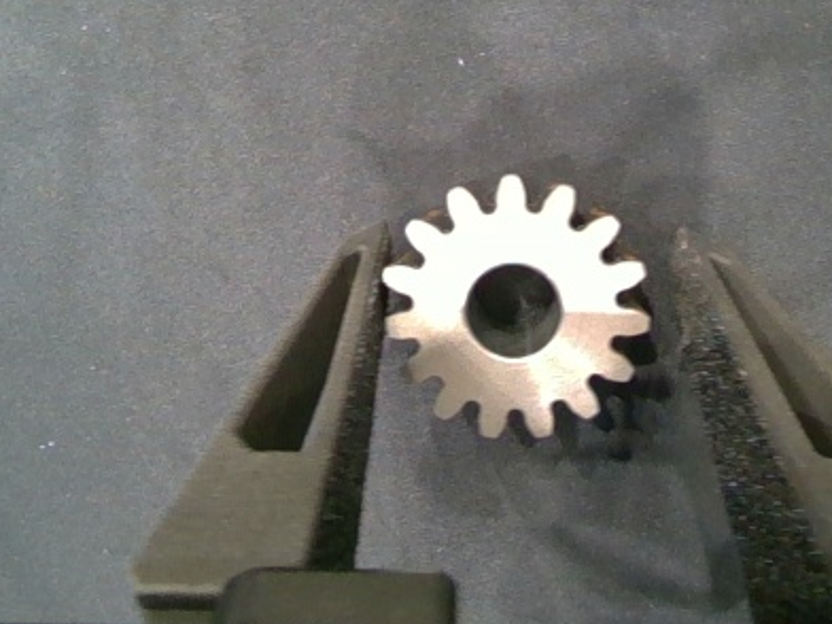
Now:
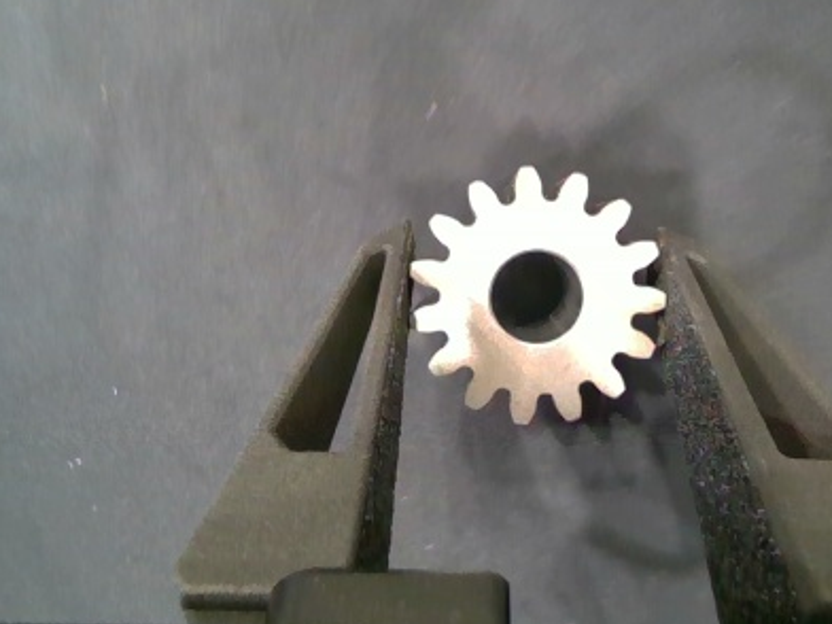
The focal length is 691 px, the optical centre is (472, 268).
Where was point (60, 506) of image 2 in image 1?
[30, 489]
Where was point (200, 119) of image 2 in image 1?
[194, 63]
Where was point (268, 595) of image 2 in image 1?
on the gripper
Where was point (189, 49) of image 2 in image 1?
out of view
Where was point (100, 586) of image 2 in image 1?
[74, 578]
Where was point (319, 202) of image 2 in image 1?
[327, 163]
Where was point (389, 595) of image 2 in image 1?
on the gripper
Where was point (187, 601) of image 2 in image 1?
on the gripper
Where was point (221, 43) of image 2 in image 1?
out of view
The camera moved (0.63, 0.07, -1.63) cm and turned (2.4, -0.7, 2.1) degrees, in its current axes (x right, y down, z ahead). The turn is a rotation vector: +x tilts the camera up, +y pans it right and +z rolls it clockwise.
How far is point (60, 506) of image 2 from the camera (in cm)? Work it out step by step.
Match in image 1: (30, 489)
Lens distortion: small
Without the rotation = (30, 489) rotated by (-2.4, 0.7, -2.1) degrees = (44, 536)
Parallax in y = 536 - 506 = 30 px
Pixels from centre = 536 - 268 = 268 px
Depth = (focal length * move down - pixels from centre * move ahead) / parallax = (691 * 0.07 - 268 * (-1.63)) / 30 = (48.37 - (-436.84)) / 30 = 485.21 / 30 = 16.2 cm
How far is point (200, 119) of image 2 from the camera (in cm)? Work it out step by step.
Match in image 1: (194, 63)
Lens distortion: small
Without the rotation = (194, 63) rotated by (-2.4, 0.7, -2.1) degrees = (200, 105)
Parallax in y = 105 - 119 = -14 px
Pixels from centre = 105 - 268 = -163 px
Depth = (focal length * move down - pixels from centre * move ahead) / parallax = (691 * 0.07 - (-163) * (-1.63)) / (-14) = (48.37 - 265.69) / (-14) = -217.32 / (-14) = 15.5 cm
